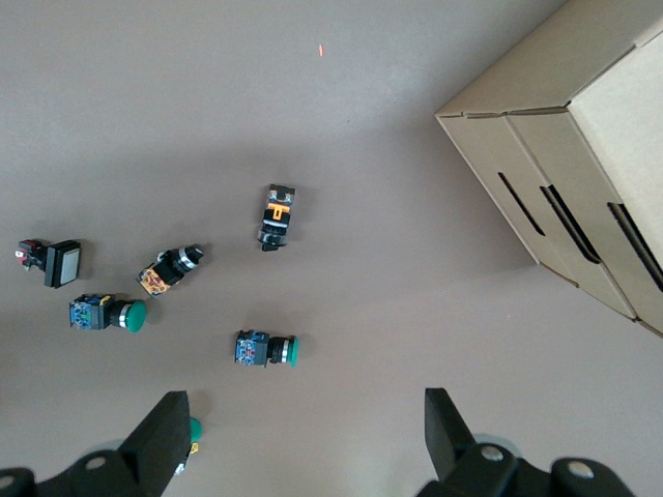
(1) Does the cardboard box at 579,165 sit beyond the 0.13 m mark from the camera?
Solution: Yes.
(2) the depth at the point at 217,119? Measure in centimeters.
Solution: That's 44.7 cm.
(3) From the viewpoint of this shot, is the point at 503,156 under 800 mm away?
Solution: Yes.
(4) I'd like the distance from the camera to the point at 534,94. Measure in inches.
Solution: Roughly 10.8 in from the viewpoint.
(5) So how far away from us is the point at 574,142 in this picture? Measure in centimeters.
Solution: The point at 574,142 sits about 24.4 cm away.
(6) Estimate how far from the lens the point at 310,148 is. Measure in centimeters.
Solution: 46.3 cm, roughly.
